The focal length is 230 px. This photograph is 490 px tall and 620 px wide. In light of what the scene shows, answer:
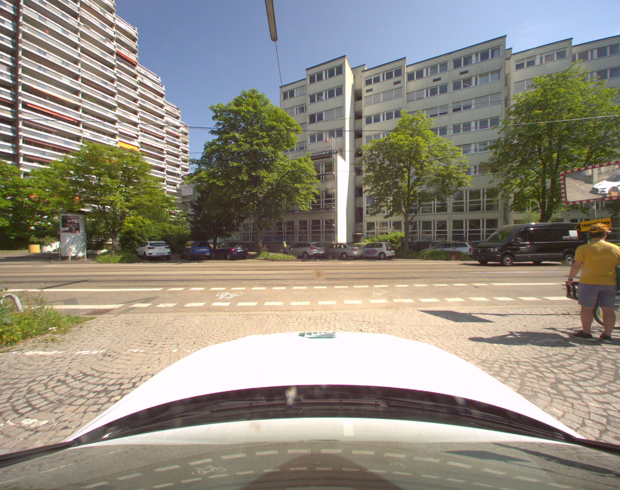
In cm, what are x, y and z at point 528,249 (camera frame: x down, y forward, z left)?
(31, 1341, -1236)

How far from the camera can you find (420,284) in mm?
8240

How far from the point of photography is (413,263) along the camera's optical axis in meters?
16.1

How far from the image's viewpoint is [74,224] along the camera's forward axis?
19.8 metres

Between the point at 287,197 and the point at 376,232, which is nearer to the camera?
the point at 287,197

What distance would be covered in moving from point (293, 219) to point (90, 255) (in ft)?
71.4

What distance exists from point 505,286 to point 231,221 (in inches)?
844

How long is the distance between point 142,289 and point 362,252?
15561mm

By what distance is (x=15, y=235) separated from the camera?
1229 inches

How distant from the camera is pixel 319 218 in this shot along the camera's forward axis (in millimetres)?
28641

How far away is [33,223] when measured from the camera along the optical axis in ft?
103

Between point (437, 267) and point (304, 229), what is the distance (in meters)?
20.7

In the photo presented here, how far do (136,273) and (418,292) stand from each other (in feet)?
41.6

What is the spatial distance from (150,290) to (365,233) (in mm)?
28807

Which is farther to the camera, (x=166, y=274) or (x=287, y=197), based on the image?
(x=287, y=197)

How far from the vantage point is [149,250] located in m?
18.4

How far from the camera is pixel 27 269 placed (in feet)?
44.0

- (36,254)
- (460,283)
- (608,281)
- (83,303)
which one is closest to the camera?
(608,281)

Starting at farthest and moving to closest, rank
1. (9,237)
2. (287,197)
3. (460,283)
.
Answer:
(9,237)
(287,197)
(460,283)

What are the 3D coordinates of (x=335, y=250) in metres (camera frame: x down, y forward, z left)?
(0.62, 20.29, -1.82)

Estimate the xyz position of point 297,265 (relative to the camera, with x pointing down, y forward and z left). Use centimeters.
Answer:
(138, 1487, 109)

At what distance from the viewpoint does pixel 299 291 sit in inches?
295
